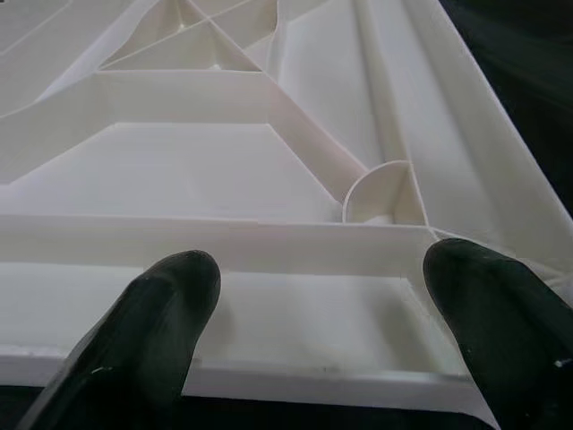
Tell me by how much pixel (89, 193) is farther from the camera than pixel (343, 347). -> 4.9 centimeters
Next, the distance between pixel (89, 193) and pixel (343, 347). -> 13.2 centimeters
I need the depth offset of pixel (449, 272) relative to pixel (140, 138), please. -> -10.1 centimeters
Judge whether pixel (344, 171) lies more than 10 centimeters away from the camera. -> yes
